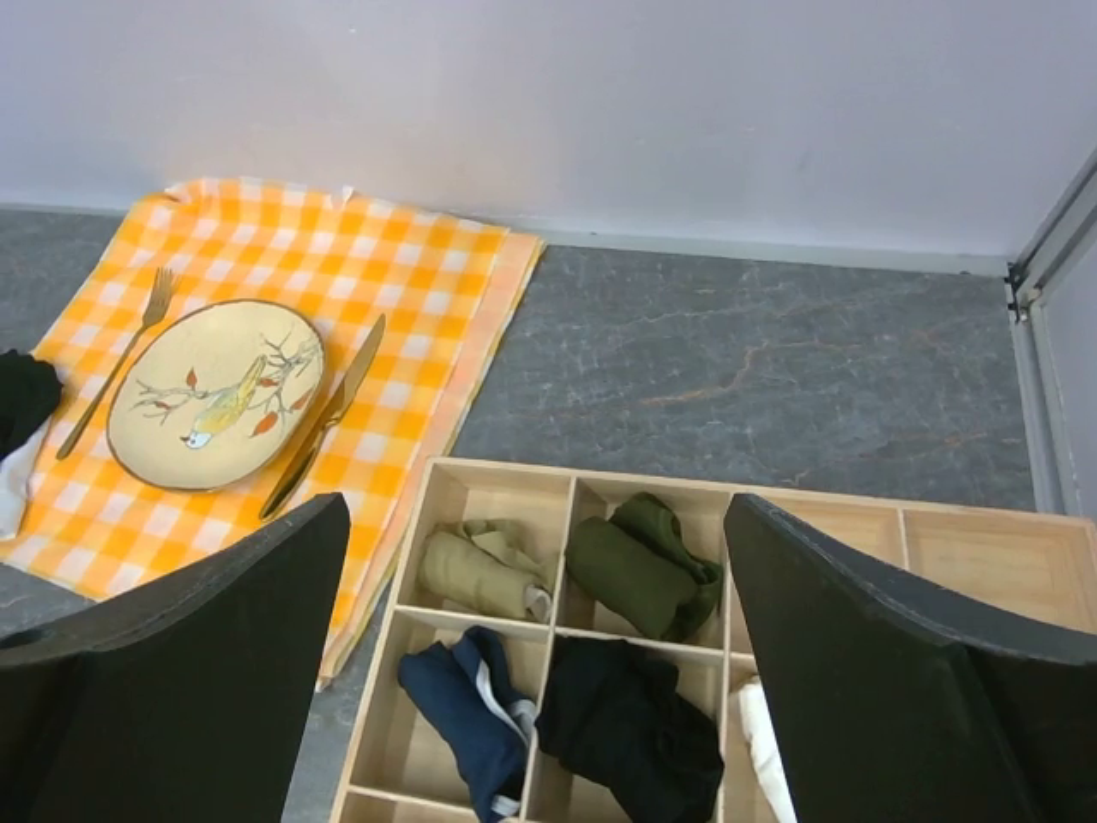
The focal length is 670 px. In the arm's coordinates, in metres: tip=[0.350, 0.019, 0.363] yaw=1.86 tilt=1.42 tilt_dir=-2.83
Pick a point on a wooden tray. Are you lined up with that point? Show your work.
Wooden tray: pixel (533, 659)
Where the gripper would land if lowered straight down: (605, 705)
Gap right in the image: about -0.046 m
Gap up in the image: about 0.034 m
Image right, in the arm's axes = (cos(yaw), sin(yaw)) = (cos(1.86), sin(1.86)) = (-0.285, 0.958)
Image up, in the arm's axes = (-sin(yaw), cos(yaw)) = (-0.958, -0.285)
Move = gap right * image right + gap up * image up = -0.046 * (-0.285, 0.958) + 0.034 * (-0.958, -0.285) = (-0.019, -0.054) m
Goal = tip + move = (0.350, 0.019) + (-0.019, -0.054) = (0.331, -0.035) m
Length of the move = sqrt((-0.019)^2 + (-0.054)^2) = 0.057 m
Lined up (within 0.02 m)? 0.057 >= 0.02, so no
